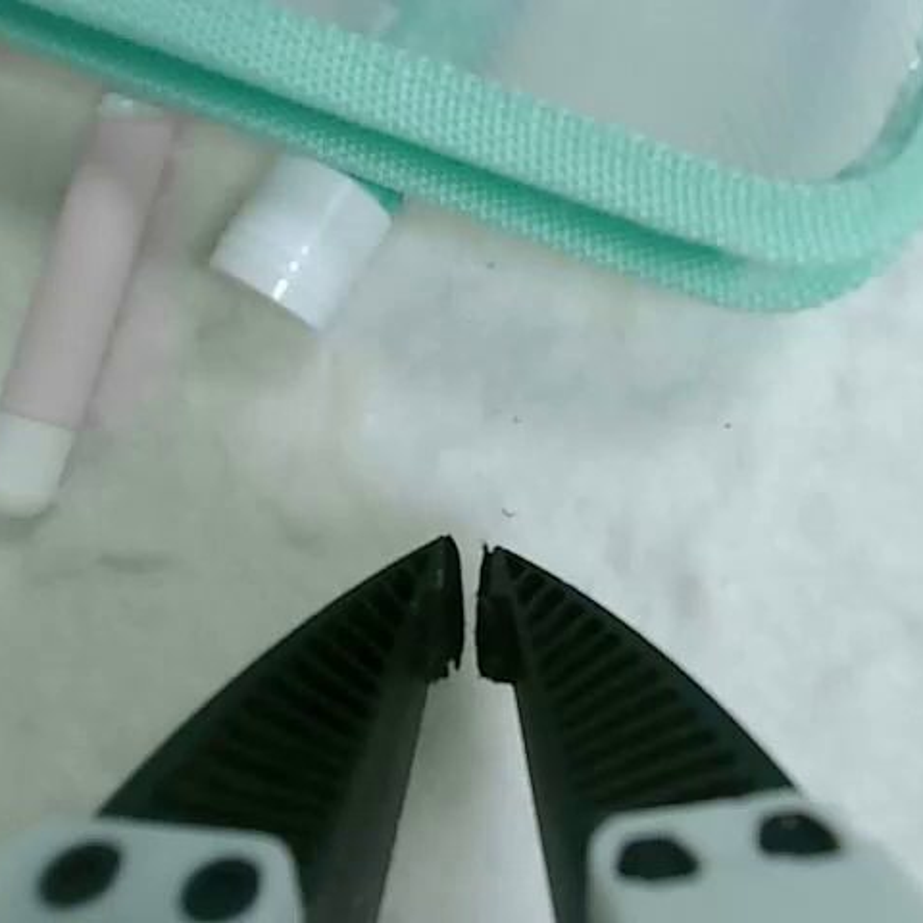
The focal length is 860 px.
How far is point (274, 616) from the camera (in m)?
0.147
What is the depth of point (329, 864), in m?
0.078
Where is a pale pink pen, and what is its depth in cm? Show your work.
Location: (81, 293)
Edge pixels: (6, 515), (143, 104)
Size in the image = √((143 - 6)² + (515 - 104)²) = 433 px
Actual size ≈ 7.5 cm
Distance = focal length × actual size / size in the image = 860 × 7.5 / 433 = 14.9 cm
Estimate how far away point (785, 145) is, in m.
0.149
